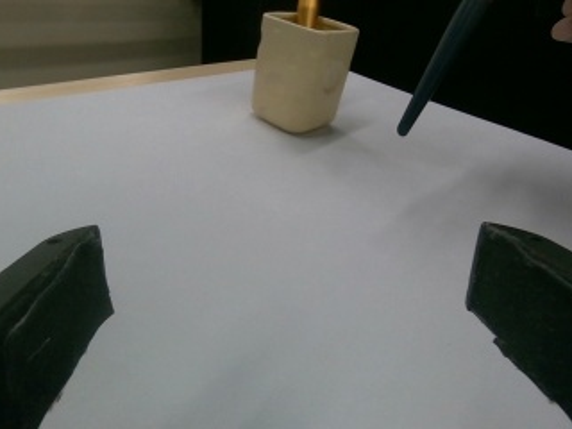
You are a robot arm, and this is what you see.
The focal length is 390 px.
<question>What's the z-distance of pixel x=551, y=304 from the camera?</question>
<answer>~0.075 m</answer>
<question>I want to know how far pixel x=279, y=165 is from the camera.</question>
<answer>~0.369 m</answer>
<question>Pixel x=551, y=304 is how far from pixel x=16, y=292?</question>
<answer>~0.094 m</answer>
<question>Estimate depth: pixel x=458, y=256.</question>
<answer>~0.306 m</answer>
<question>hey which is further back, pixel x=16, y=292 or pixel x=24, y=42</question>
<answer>pixel x=24, y=42</answer>
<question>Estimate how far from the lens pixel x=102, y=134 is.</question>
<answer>~0.353 m</answer>
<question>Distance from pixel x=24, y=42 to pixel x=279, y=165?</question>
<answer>~1.390 m</answer>
